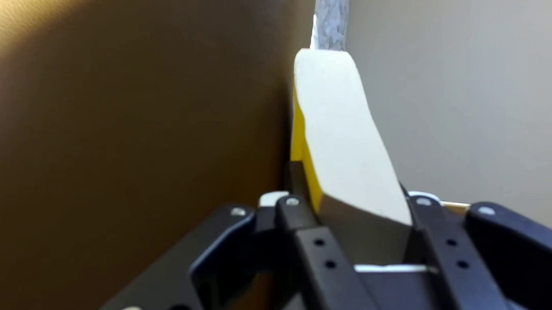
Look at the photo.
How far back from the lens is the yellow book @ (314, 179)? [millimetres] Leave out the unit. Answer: 131
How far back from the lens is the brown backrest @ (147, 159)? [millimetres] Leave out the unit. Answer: 198
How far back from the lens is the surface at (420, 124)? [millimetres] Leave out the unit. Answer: 1785
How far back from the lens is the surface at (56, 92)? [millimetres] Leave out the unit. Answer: 183
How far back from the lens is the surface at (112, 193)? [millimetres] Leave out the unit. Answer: 192
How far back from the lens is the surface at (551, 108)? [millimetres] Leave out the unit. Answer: 1572
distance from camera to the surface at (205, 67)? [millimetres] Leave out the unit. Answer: 209
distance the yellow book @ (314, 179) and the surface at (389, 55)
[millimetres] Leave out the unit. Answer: 1810
